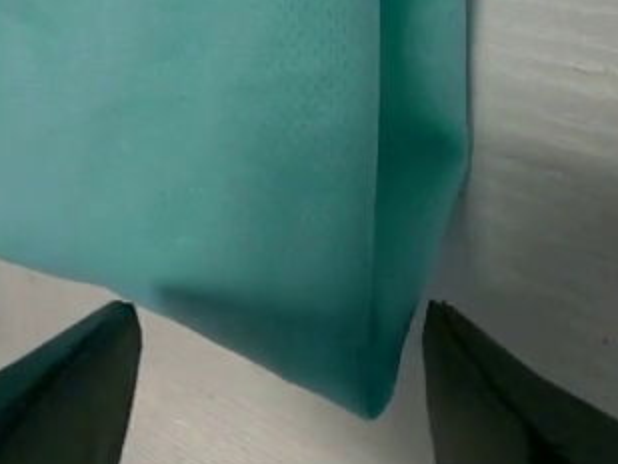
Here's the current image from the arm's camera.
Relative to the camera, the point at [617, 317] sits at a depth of 13.6 cm.
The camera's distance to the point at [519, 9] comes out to 12.7 cm.
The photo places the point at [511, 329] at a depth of 15.1 cm.
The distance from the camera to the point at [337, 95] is 12.8 cm.
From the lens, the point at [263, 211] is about 14.2 cm away.
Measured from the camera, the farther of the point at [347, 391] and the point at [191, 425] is the point at [191, 425].
